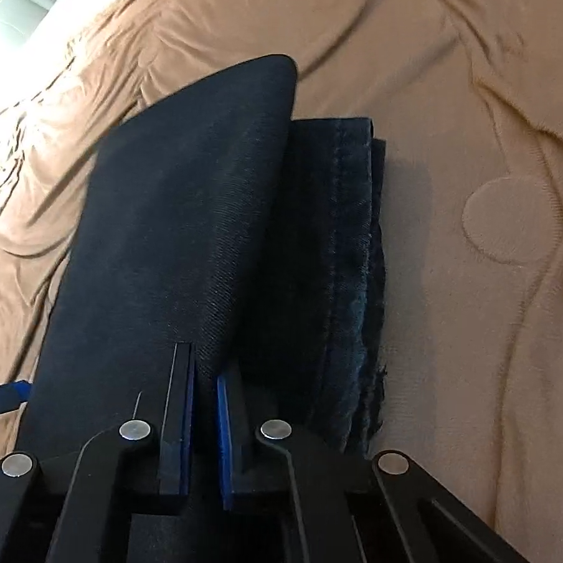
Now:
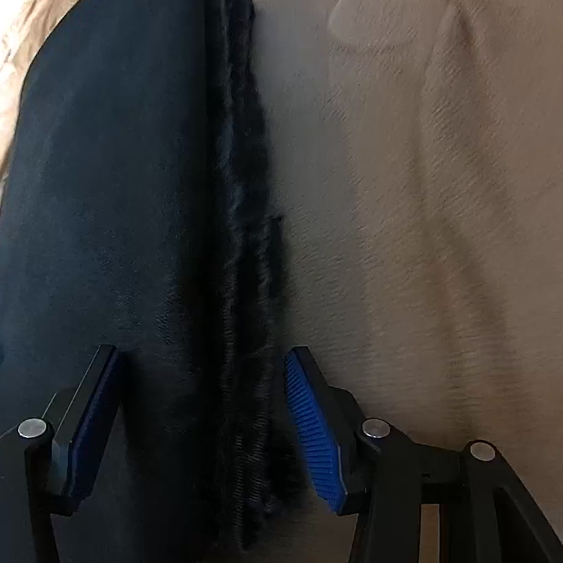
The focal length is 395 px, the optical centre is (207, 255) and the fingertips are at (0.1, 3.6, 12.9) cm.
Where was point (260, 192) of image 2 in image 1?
[374, 350]
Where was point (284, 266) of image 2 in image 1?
[381, 414]
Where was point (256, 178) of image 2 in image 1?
[373, 338]
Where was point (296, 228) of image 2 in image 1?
[399, 387]
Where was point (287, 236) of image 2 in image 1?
[389, 391]
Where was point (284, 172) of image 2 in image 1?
[396, 339]
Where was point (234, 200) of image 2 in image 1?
[359, 362]
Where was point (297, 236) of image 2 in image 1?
[399, 394]
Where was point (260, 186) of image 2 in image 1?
[375, 345]
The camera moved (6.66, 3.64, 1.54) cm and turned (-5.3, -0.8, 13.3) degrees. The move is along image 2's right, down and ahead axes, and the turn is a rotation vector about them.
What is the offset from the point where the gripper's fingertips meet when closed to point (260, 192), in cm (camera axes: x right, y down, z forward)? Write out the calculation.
In image 1: (374, 350)
Lens distortion: too large to triangulate
Depth by eye ≈ 14.4 cm
Right of the camera = (x − centre x) × depth / focal length = (260 − 207) × 14.4 / 395 = 1.9 cm
Down from the camera = (y − centre y) × depth / focal length = (192 − 255) × 14.4 / 395 = -2.3 cm
From the fingertips = (right, down, depth) − fingertips = (1.9, -2.3, 14.4) − (0.1, 3.6, 12.9) = (1.8, -5.9, 1.5) cm
If I closed now, would that point be between the fingertips? no
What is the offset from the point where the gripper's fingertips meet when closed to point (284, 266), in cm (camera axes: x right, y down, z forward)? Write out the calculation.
In image 1: (381, 414)
Lens distortion: too large to triangulate
Depth by eye ≈ 13.5 cm
Right of the camera = (x − centre x) × depth / focal length = (284 − 207) × 13.5 / 395 = 2.6 cm
Down from the camera = (y − centre y) × depth / focal length = (266 − 255) × 13.5 / 395 = 0.4 cm
From the fingertips = (right, down, depth) − fingertips = (2.6, 0.4, 13.5) − (0.1, 3.6, 12.9) = (2.5, -3.2, 0.6) cm
If I closed now, would that point be between the fingertips? no
